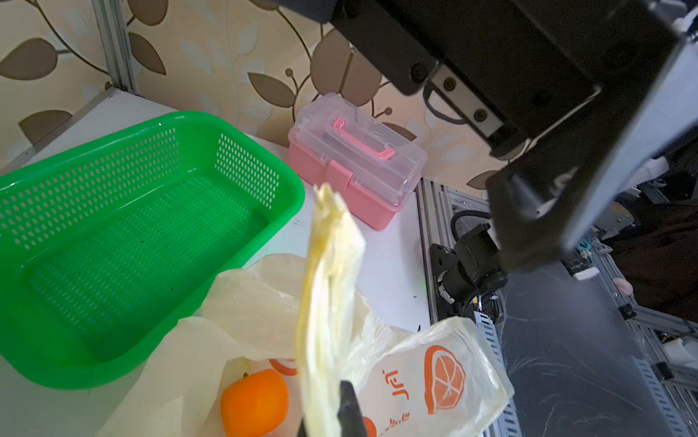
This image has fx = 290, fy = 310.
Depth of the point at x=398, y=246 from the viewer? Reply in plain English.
Roughly 59.7 cm from the viewpoint.
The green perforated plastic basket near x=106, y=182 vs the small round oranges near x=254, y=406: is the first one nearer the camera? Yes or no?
no
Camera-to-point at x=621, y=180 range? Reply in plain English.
Looks like 8.1 cm.
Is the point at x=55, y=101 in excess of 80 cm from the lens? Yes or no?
no
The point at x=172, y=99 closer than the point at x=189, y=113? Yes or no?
no
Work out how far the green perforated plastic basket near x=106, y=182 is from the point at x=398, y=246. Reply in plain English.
roughly 50.1 cm
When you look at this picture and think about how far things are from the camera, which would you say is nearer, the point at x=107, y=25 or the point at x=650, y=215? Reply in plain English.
That's the point at x=107, y=25.
